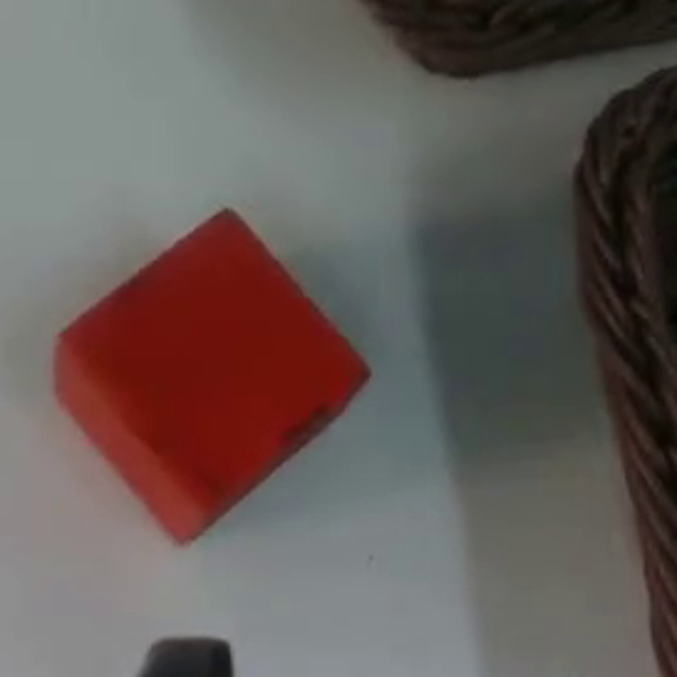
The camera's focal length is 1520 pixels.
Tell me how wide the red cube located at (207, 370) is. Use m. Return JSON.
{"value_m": 0.058}
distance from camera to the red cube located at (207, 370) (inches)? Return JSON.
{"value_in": 12.6}
